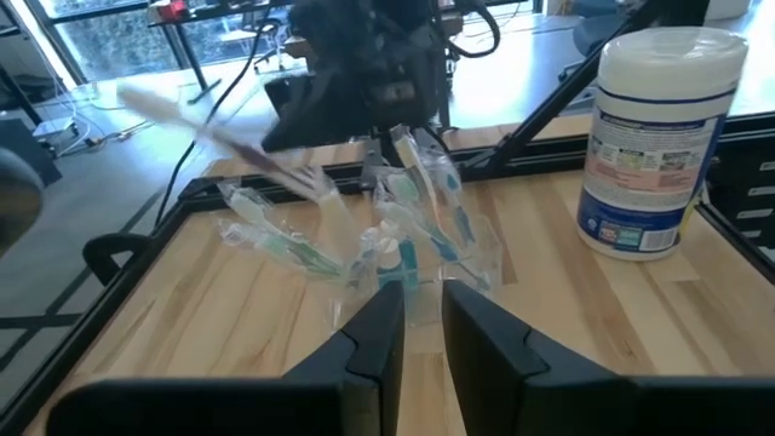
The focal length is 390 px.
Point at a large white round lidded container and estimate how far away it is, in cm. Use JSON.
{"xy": [654, 133], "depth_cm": 33.4}
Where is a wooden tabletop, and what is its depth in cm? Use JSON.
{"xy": [631, 339], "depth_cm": 35.0}
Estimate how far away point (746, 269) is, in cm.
39.0
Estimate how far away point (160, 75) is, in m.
4.25
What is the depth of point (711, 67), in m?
0.30
